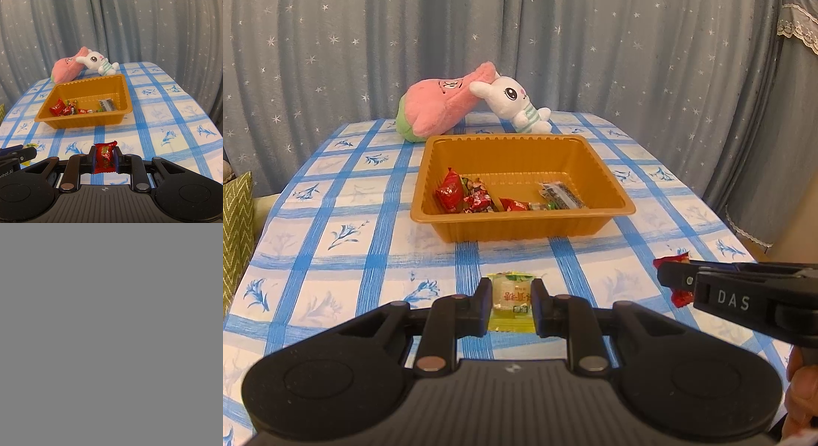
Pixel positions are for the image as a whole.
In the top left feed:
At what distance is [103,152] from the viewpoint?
0.131 meters

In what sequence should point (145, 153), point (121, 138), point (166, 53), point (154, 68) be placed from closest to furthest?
point (145, 153) → point (121, 138) → point (154, 68) → point (166, 53)

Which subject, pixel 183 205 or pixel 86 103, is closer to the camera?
pixel 183 205

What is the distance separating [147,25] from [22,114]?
865 mm

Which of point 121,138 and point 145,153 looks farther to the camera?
point 121,138

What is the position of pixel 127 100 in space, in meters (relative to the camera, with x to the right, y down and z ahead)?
(0.040, -0.029, 0.331)

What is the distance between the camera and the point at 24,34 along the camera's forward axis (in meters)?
0.601

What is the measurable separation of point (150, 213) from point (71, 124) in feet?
1.095

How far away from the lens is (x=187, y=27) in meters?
0.680

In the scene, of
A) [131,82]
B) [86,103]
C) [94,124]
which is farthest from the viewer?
[131,82]

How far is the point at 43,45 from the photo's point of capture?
2.275ft

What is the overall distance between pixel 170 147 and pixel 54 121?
12.13 inches

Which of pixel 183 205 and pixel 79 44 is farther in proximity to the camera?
pixel 79 44

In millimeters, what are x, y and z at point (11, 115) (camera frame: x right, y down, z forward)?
(-473, 10, 473)

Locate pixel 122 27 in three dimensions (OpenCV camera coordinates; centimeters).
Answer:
(7.2, -48.7, 62.5)

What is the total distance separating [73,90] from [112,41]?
45.9 centimetres

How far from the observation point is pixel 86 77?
2.178 ft

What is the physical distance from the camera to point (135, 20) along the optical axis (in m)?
0.655

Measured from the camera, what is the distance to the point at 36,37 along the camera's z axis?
0.635m

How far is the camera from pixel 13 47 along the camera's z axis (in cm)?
63.8

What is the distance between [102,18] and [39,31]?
42.4 centimetres

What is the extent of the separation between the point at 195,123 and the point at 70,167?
1.177 ft

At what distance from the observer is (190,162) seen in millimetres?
226
